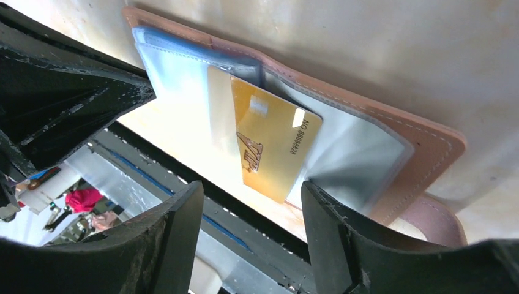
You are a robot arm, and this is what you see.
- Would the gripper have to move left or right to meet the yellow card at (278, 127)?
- Should be right.
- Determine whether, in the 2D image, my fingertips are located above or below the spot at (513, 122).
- In the 2D image, the fingertips are below the spot at (513, 122).
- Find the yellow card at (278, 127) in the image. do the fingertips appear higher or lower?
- The fingertips are lower in the image.
